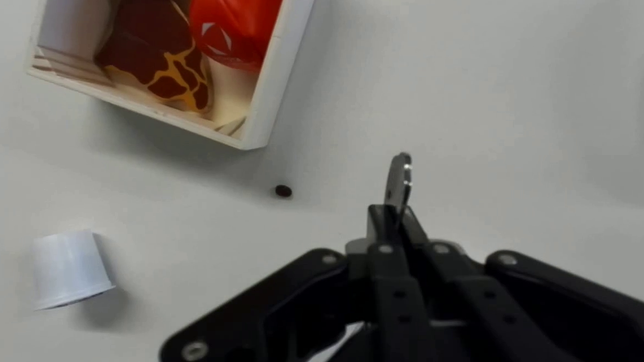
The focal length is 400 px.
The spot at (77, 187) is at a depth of 293 mm.
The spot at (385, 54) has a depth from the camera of 269 mm.
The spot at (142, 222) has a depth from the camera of 293 mm.
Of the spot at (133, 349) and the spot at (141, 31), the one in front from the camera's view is the spot at (141, 31).
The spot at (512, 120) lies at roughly 269 mm from the camera.
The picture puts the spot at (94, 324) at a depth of 305 mm.
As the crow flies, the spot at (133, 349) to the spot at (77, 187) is 130 mm.
